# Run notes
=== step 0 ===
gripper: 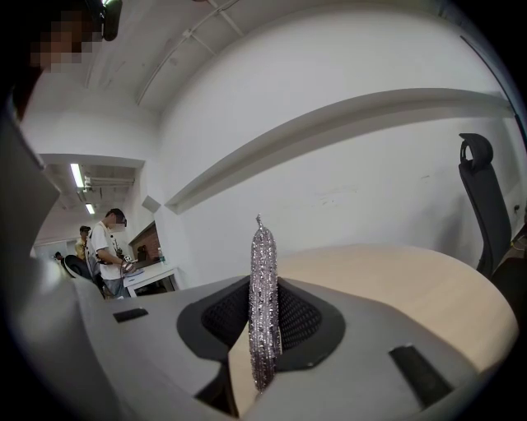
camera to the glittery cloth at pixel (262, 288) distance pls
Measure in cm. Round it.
8
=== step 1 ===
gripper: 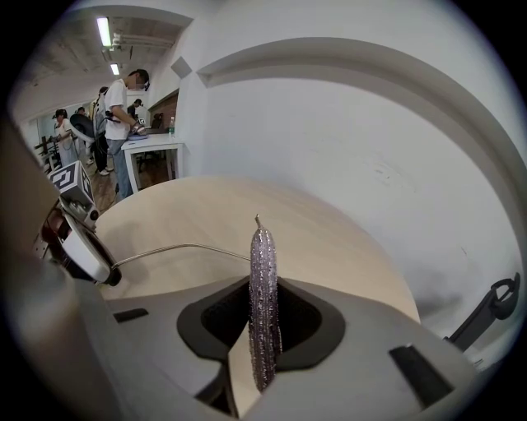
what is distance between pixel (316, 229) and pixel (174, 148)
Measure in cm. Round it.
154
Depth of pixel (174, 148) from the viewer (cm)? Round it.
109
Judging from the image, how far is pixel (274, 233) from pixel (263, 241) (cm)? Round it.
25
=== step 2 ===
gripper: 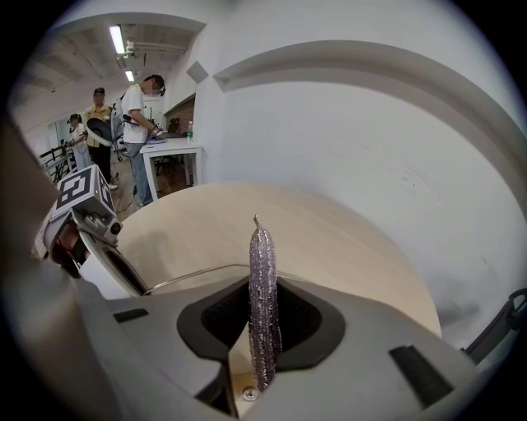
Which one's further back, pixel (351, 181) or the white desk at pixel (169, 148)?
white desk at pixel (169, 148)
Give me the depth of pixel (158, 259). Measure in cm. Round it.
19
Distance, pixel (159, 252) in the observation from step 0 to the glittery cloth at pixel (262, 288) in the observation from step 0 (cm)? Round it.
184
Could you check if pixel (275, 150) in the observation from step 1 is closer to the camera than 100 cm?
yes
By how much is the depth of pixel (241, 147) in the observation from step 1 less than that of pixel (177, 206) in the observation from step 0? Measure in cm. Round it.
52
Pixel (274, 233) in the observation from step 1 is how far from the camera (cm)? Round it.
34
